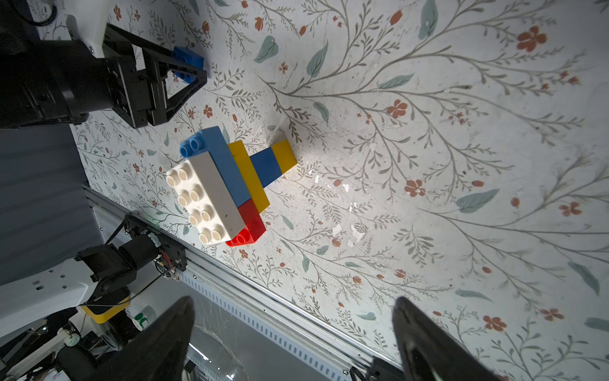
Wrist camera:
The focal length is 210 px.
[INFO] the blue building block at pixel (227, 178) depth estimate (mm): 174
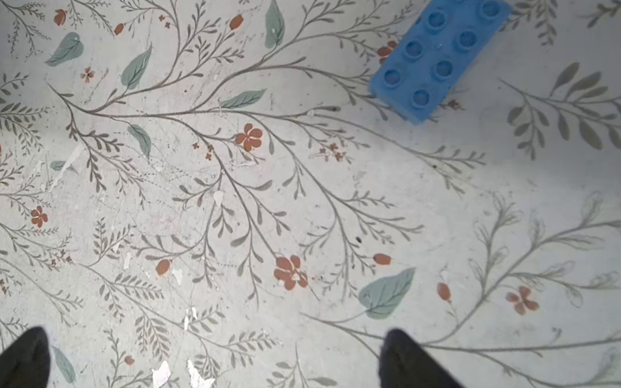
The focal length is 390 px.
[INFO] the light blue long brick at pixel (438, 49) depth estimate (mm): 203
